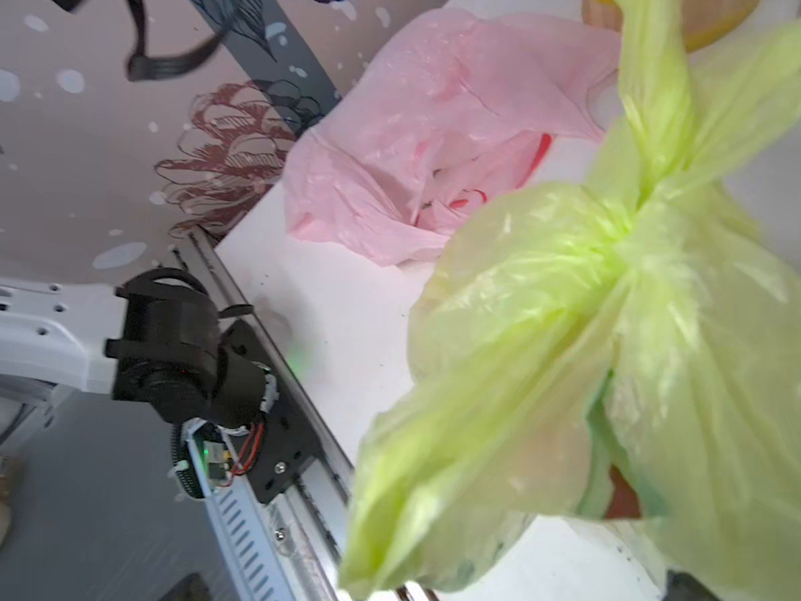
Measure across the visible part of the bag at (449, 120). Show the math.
Physical span ≈ 36.6 cm
Endpoints: (293, 235), (582, 24)
Span in the image = sqrt((582 - 293)^2 + (235 - 24)^2) = 358 px
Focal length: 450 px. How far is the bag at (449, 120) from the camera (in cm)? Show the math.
Depth = focal length * physical span / span in the image = 450 * 36.6 / 358 = 46.0 cm
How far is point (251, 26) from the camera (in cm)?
56.1
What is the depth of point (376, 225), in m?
0.404
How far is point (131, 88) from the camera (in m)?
0.524
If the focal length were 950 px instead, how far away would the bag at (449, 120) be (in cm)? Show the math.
Depth = focal length * physical span / span in the image = 950 * 36.6 / 358 = 97.1 cm
